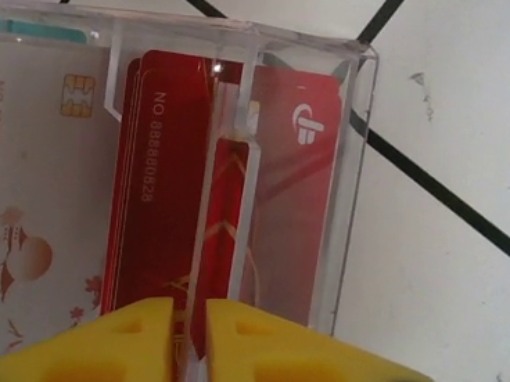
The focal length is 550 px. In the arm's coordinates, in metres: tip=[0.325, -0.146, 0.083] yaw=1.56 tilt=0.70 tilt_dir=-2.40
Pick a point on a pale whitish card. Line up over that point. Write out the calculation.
Pale whitish card: at (38, 155)
Going straight down, the gripper lands at: (297, 260)
Offset right in the picture ≈ -0.057 m
Offset up in the picture ≈ 0.028 m
Picture right, in the arm's axes = (cos(yaw), sin(yaw)) = (cos(1.56), sin(1.56)) = (0.011, 1.000)
Picture up, in the arm's axes = (-sin(yaw), cos(yaw)) = (-1.000, 0.011)
Move = offset right × picture right + offset up × picture up = -0.057 × (0.011, 1.000) + 0.028 × (-1.000, 0.011) = (-0.029, -0.057) m
New position = tip + move = (0.325, -0.146) + (-0.029, -0.057) = (0.296, -0.203) m
Length of the move = √((-0.029)² + (-0.057)²) = 0.064 m
Lined up before moving (within 0.02 m)? 0.064 ≥ 0.02, so no
